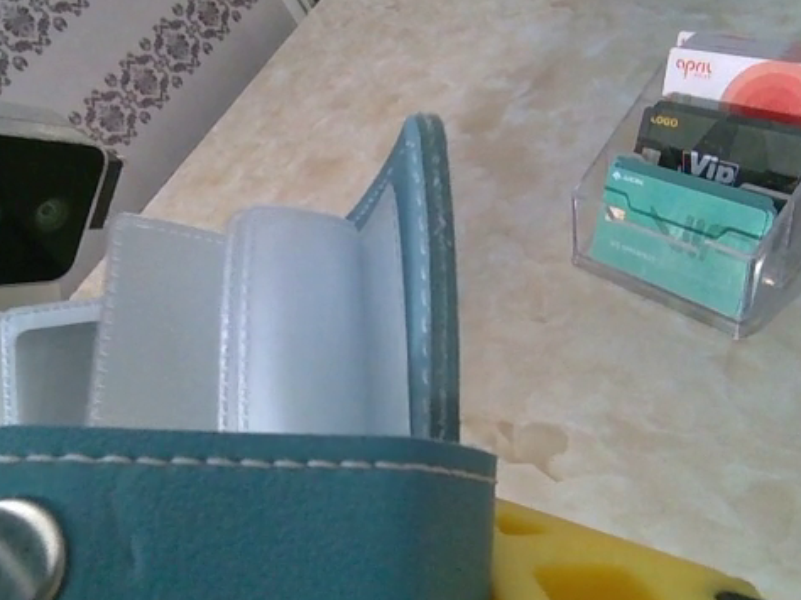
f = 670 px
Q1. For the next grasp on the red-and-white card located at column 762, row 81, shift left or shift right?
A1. right

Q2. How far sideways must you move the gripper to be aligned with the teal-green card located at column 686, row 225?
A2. right by 17.4 cm

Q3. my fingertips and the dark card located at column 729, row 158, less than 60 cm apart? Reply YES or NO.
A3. YES

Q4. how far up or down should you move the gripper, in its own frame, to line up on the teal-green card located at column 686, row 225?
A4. down by 5.0 cm

